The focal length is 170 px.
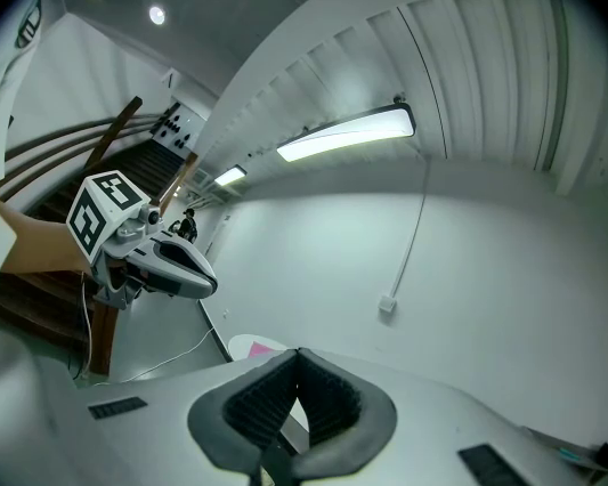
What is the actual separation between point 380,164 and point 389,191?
357mm

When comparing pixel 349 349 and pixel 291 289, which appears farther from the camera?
pixel 291 289

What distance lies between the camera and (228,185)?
336.8cm

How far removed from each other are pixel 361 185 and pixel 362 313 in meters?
1.083

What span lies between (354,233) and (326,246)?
0.823ft

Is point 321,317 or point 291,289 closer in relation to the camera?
point 321,317

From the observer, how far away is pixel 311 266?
1414 millimetres

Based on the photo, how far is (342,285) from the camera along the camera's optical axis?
1.158 meters

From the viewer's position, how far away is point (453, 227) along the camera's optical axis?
84.9cm

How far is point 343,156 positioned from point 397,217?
0.926 metres

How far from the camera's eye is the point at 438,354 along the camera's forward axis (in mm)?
619

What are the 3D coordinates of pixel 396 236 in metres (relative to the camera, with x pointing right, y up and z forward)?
(0.613, 0.051, 1.070)

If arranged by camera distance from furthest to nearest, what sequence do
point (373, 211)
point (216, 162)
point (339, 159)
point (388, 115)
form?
point (216, 162)
point (339, 159)
point (373, 211)
point (388, 115)

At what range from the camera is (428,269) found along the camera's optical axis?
852mm

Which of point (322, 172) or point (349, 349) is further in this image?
point (322, 172)

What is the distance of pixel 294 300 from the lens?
1362mm

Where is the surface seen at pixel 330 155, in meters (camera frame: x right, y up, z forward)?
(0.276, 0.933, 1.750)

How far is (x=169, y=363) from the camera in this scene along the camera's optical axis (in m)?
1.100

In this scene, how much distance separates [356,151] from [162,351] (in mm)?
2702

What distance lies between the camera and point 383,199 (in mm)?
1265

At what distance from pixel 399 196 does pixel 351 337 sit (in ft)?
3.433

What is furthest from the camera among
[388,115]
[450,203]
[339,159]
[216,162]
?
[216,162]

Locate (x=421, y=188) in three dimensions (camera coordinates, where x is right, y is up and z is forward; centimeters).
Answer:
(84.2, 40.9, 109.4)
